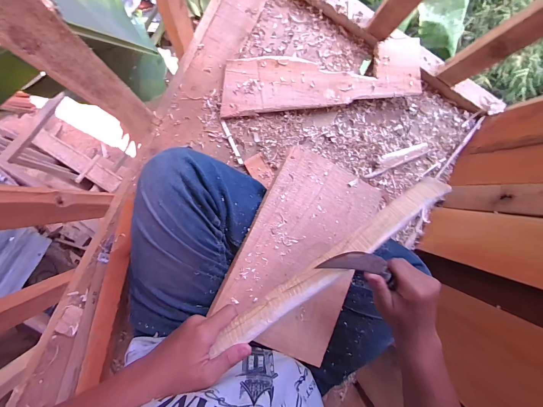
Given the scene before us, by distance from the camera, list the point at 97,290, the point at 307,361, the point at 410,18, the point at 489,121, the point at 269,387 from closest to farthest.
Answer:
the point at 269,387 → the point at 307,361 → the point at 97,290 → the point at 489,121 → the point at 410,18

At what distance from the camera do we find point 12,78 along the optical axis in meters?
0.616

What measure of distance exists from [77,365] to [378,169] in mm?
820

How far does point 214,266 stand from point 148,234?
0.362 ft

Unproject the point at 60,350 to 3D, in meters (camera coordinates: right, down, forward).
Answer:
(-0.469, 0.327, 0.582)

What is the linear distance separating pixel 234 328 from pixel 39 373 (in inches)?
23.13

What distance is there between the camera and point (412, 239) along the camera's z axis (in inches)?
26.13

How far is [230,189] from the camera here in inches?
16.28

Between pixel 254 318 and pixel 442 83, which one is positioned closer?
pixel 254 318

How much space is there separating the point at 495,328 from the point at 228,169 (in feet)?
1.684

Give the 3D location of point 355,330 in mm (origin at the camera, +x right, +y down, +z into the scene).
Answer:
(150, 228, 469)

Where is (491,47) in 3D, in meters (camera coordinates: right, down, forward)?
(0.423, -0.300, 0.504)

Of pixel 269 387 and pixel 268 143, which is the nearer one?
pixel 269 387

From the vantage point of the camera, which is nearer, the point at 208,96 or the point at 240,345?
the point at 240,345

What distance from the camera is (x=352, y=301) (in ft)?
1.543

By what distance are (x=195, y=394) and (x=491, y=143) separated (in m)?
0.777

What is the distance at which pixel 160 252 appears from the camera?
0.398 m

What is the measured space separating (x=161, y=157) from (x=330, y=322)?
38.3 cm

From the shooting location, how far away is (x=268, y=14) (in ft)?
1.978

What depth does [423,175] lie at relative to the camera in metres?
0.661

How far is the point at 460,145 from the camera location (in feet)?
2.178

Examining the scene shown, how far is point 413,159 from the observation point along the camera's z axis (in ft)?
2.196

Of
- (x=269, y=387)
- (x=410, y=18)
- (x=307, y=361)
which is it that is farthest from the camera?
(x=410, y=18)
